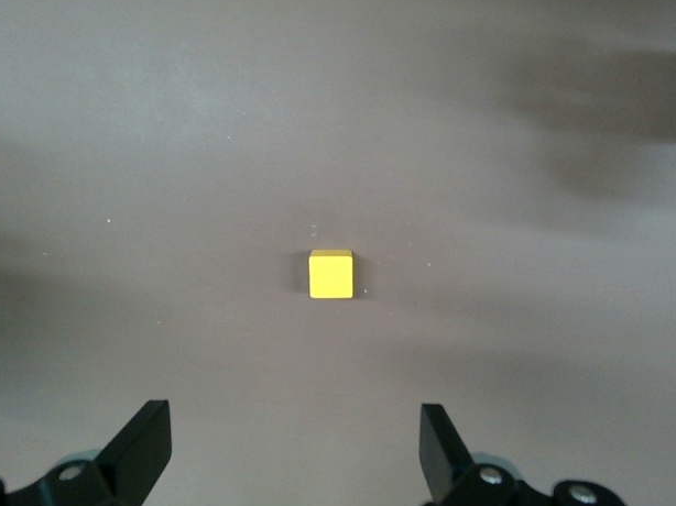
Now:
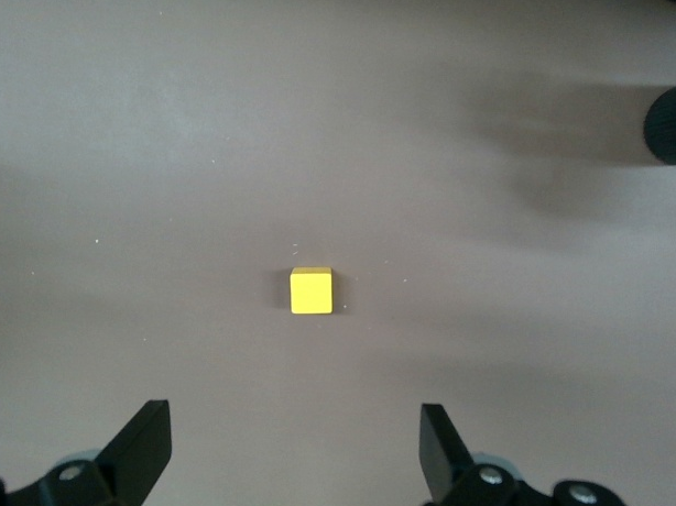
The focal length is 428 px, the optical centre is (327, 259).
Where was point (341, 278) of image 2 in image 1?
[363, 262]
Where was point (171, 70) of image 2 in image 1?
[183, 40]
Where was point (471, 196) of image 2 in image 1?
[502, 175]
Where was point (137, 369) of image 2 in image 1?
[150, 352]
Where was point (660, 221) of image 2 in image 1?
out of view
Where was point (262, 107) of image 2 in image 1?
[280, 79]
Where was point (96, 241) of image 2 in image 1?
[107, 221]
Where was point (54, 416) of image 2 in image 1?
[68, 398]
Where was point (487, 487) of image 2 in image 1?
on the gripper
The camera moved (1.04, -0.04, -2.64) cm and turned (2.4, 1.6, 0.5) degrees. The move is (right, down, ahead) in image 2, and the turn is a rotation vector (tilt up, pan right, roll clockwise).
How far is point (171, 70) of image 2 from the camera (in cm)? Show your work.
In image 1: (183, 40)
Lens distortion: small
Corrected for the turn = (183, 40) rotated by (-2.4, -1.6, -0.5) degrees = (171, 61)
Shift in y = 61 - 70 = -9 px, too small to triangulate
Depth by eye ~ 53.5 cm
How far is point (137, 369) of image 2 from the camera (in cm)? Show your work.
In image 1: (150, 352)
Lens distortion: small
Corrected for the turn = (150, 352) rotated by (-2.4, -1.6, -0.5) degrees = (135, 374)
Shift in y = 374 - 369 = 5 px, too small to triangulate
Depth by eye ~ 59.6 cm
